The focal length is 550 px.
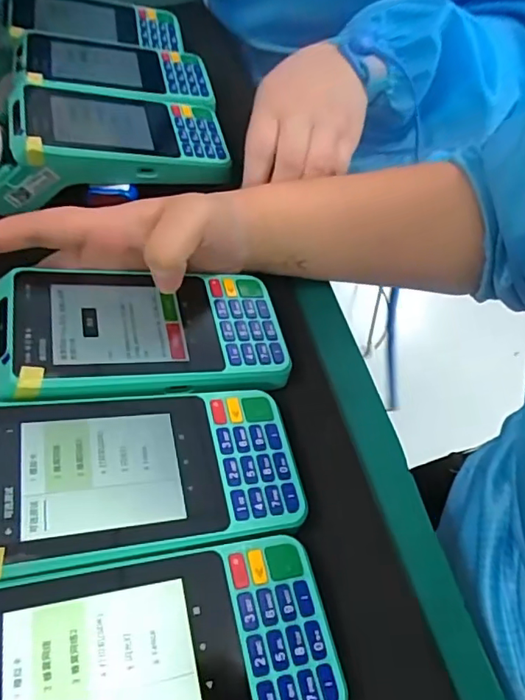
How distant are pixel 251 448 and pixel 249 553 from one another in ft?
0.16

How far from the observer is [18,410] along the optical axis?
239 millimetres

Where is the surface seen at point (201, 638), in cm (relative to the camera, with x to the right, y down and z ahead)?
(-2.4, 11.1, 21.0)

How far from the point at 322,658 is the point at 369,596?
0.05 m

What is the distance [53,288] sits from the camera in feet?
0.92

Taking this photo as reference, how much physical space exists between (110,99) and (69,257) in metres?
0.18

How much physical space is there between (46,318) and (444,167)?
25.7cm

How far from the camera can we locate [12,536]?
0.21 meters

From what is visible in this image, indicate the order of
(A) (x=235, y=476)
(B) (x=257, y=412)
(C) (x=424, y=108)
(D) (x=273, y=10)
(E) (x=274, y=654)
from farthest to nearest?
(D) (x=273, y=10) → (C) (x=424, y=108) → (B) (x=257, y=412) → (A) (x=235, y=476) → (E) (x=274, y=654)

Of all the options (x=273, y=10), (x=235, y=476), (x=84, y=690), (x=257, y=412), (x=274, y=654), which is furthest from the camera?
(x=273, y=10)

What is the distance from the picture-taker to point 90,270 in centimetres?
29.5

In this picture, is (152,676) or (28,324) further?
(28,324)

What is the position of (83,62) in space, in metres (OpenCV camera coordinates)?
(-0.139, -0.224, 0.421)

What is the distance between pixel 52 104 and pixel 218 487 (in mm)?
298

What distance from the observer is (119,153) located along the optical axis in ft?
1.20

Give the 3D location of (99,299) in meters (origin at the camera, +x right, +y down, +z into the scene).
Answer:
(-0.086, -0.027, 0.287)

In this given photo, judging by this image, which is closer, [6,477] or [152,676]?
[152,676]

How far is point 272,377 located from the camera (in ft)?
0.96

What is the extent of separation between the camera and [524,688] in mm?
267

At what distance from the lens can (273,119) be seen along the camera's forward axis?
0.36 m

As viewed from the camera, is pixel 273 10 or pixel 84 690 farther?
pixel 273 10

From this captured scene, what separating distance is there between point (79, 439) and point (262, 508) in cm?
8.7

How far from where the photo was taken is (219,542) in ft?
0.76
